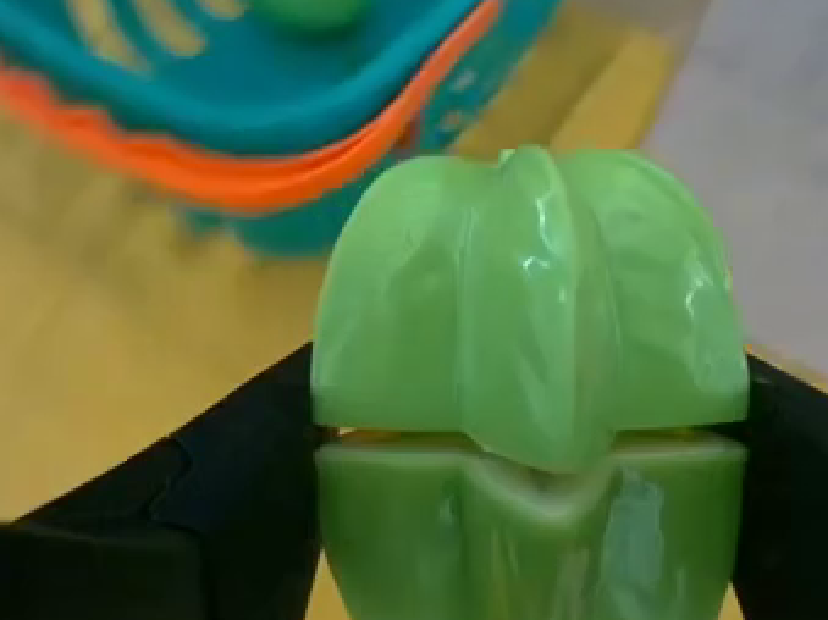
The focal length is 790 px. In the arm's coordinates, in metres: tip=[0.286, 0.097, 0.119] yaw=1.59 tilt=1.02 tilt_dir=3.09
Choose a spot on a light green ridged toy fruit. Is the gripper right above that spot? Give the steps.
Light green ridged toy fruit: at (528, 347)
Where the gripper would land: (519, 382)
Gap right in the image ≈ -0.004 m
Gap up in the image ≈ -0.011 m, after correcting for the viewing angle (in raw pixels, the point is above the landing spot)
Image right, in the arm's axes = (cos(yaw), sin(yaw)) = (cos(1.59), sin(1.59)) = (-0.019, 1.000)
Image up, in the arm's axes = (-sin(yaw), cos(yaw)) = (-1.000, -0.019)
Move = gap right × image right + gap up × image up = -0.004 × (-0.019, 1.000) + (-0.011) × (-1.000, -0.019) = (0.011, -0.004) m
Goal = tip + move = (0.286, 0.097) + (0.011, -0.004) = (0.297, 0.093) m
Length of the move = √(0.011² + (-0.004)²) = 0.012 m
Lined up (within 0.02 m)? 0.012 < 0.02, so yes
